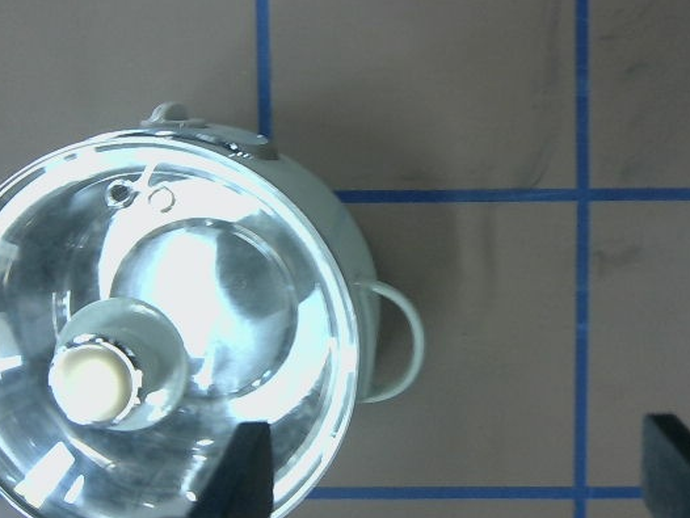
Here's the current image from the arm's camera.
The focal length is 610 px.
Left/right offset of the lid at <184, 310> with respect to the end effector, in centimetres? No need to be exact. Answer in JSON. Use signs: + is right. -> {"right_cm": -16}
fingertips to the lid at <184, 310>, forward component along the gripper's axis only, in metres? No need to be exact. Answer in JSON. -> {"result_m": 0.25}
